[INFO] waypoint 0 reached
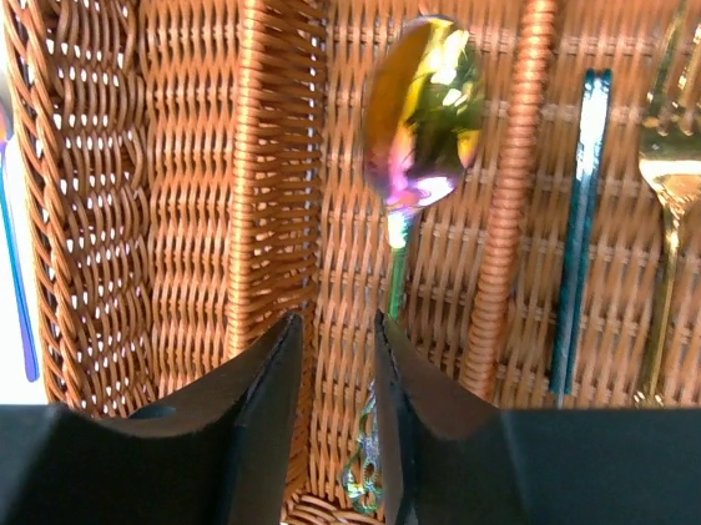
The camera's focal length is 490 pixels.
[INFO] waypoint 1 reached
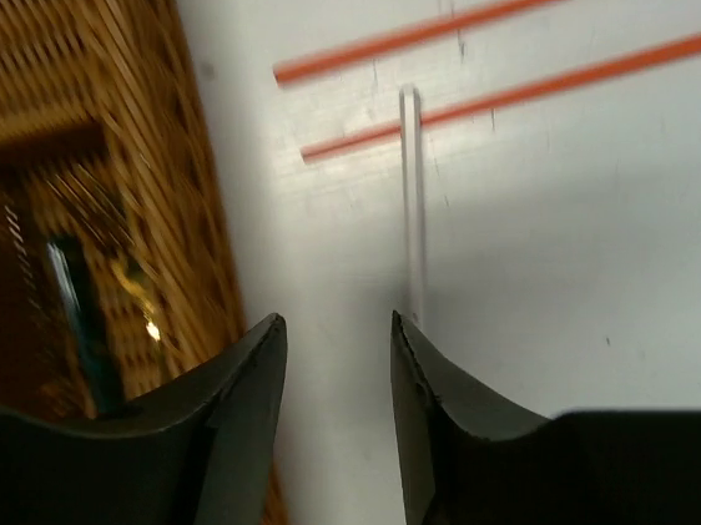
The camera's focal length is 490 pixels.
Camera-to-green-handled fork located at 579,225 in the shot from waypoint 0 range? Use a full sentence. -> The green-handled fork located at 579,225 in the shot from waypoint 0 is at a depth of 166 mm.
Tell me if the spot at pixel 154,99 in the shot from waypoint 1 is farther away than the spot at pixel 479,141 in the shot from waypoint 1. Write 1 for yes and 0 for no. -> 0
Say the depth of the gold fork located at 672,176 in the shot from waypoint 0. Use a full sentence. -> The gold fork located at 672,176 in the shot from waypoint 0 has a depth from the camera of 160 mm.
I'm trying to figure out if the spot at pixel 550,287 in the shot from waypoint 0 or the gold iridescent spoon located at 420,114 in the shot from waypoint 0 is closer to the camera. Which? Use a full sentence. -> Depth-wise, of the spot at pixel 550,287 in the shot from waypoint 0 and the gold iridescent spoon located at 420,114 in the shot from waypoint 0, the nearer is the gold iridescent spoon located at 420,114 in the shot from waypoint 0.
